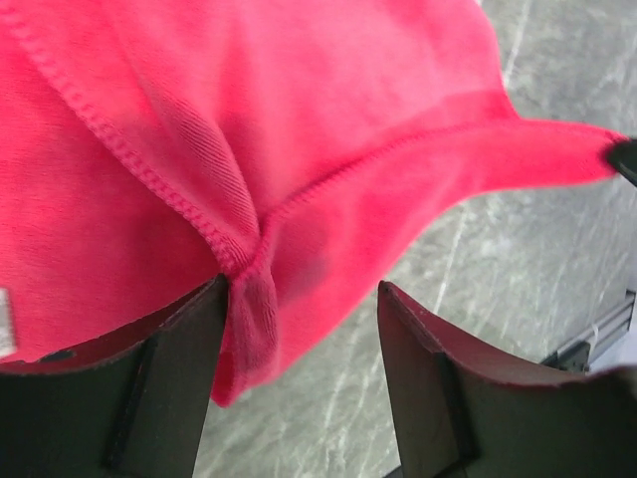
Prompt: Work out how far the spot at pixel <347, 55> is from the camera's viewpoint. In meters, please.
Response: It's roughly 0.198 meters from the lens.

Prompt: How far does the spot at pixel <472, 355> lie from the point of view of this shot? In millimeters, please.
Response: Its depth is about 79 millimeters.

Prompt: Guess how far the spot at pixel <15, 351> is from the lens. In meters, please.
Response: 0.148 meters.

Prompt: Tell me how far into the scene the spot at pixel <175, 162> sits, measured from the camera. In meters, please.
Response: Estimated at 0.150 meters.

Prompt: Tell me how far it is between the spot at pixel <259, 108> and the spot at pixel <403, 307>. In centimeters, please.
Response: Estimated: 10.7 centimeters.

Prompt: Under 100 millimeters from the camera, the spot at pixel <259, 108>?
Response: no

